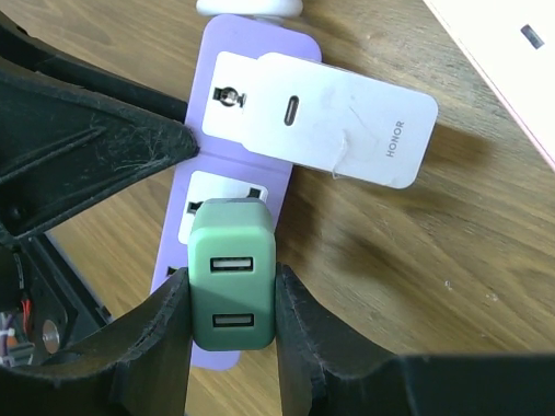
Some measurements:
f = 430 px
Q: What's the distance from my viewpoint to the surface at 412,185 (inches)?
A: 7.0
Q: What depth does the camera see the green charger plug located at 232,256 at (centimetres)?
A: 12.7
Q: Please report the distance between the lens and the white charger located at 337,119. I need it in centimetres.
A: 13.9
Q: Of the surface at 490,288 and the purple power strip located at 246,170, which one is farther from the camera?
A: purple power strip located at 246,170
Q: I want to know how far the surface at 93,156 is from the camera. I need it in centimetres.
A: 16.6
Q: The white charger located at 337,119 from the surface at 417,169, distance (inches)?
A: 1.2
